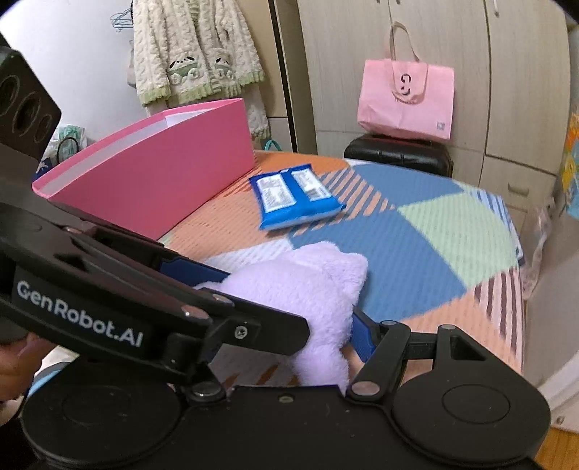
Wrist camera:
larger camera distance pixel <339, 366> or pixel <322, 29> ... pixel <322, 29>
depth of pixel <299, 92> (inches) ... 42.5
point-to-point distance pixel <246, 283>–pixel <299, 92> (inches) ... 47.5
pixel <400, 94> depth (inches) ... 27.8
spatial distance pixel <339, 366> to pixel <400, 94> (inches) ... 34.8
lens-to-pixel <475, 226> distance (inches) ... 9.2
